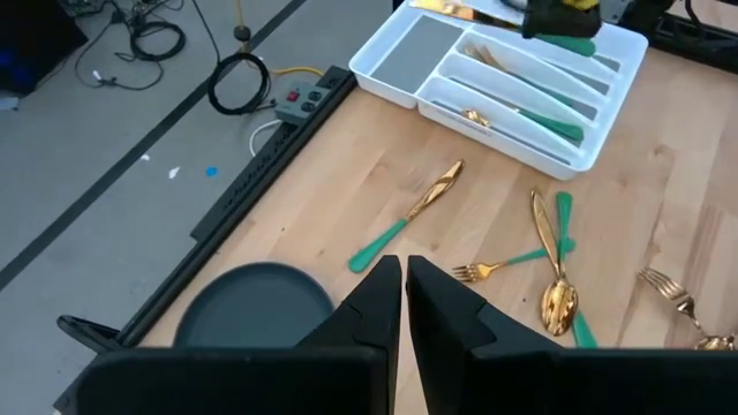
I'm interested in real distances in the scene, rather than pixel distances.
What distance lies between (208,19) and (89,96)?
763 millimetres

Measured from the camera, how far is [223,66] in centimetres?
152.2

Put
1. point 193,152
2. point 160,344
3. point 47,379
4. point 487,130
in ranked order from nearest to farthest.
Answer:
point 160,344 < point 487,130 < point 47,379 < point 193,152

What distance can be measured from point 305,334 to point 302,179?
22.9cm

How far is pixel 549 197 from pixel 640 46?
307 millimetres

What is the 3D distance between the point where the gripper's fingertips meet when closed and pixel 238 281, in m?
0.41

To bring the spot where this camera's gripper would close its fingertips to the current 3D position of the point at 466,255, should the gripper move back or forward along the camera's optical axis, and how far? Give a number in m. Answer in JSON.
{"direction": "forward", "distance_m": 0.385}

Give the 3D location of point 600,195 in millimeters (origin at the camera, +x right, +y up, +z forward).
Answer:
(323, 22, 525)

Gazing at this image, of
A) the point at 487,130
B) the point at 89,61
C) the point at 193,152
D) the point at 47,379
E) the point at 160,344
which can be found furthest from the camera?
the point at 89,61

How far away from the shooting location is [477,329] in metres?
0.07

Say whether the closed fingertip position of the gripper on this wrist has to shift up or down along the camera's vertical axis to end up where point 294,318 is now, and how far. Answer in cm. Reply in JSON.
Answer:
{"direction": "down", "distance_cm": 11.2}

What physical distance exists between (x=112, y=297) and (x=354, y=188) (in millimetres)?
1340

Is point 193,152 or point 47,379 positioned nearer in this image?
point 47,379

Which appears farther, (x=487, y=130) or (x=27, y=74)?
(x=27, y=74)

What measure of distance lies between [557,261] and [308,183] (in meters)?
0.36

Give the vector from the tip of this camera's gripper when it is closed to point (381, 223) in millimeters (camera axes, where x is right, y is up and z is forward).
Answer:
(2, 2, 412)

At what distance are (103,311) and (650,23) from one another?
1.80m

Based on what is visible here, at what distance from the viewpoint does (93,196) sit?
5.309 feet

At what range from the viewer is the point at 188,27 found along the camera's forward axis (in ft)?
6.93

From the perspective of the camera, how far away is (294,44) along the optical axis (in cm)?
199.6

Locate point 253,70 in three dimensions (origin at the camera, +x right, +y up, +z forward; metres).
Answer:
(-0.596, 0.701, 1.863)

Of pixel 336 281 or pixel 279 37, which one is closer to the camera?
pixel 336 281

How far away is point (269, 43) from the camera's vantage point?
6.596ft

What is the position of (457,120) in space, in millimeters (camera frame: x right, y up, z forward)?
(127, 134, 555)

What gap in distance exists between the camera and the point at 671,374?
35mm

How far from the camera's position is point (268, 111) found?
1.78 meters

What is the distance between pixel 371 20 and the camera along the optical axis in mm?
2055
